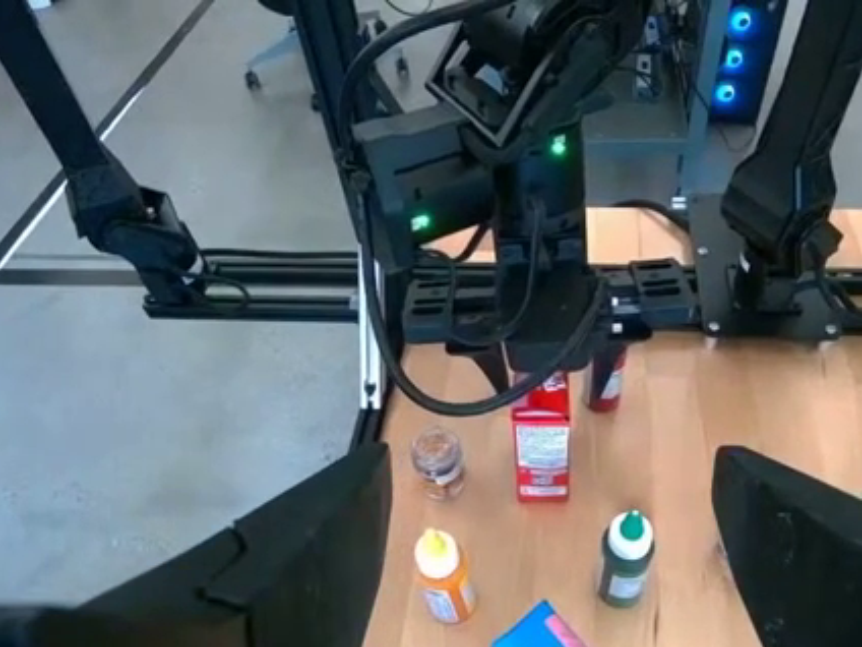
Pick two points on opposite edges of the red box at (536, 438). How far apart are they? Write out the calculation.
Actual size ≈ 3.9 cm
Edge pixels: (515, 440), (570, 436)
Size in the image = √((570 - 515)² + (440 - 436)²) = 55 px
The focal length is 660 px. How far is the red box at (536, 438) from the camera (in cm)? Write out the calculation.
Distance from the camera = focal length · actual size / size in the image = 660 · 3.9 / 55 = 46.8 cm
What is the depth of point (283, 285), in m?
0.726
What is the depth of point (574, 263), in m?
0.384
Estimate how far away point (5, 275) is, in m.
2.092
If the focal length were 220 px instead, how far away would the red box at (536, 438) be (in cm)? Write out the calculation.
Distance from the camera = focal length · actual size / size in the image = 220 · 3.9 / 55 = 15.6 cm
